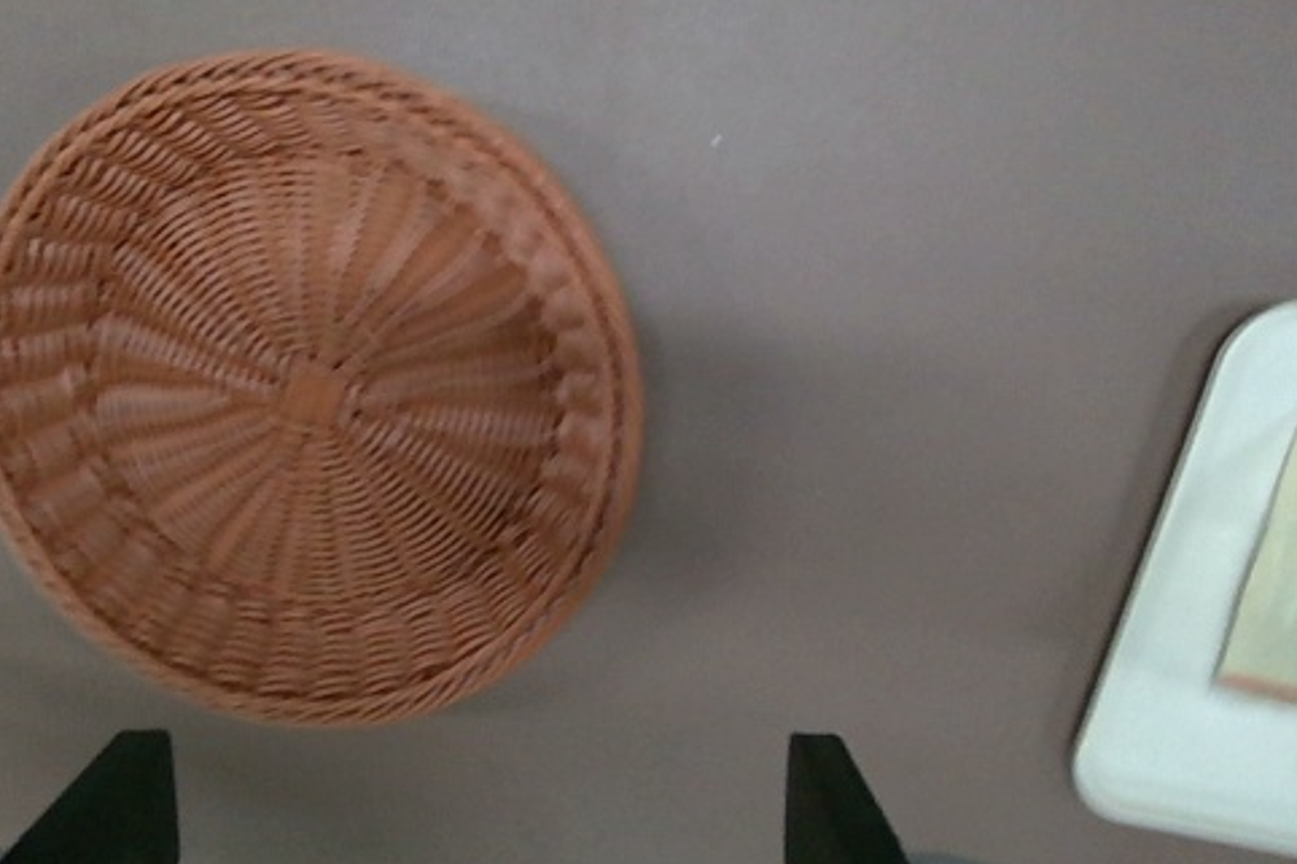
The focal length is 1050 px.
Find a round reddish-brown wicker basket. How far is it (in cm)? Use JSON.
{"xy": [305, 394], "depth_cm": 48.1}
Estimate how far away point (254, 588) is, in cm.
50.6
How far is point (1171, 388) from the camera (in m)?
0.48
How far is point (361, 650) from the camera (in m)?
0.49
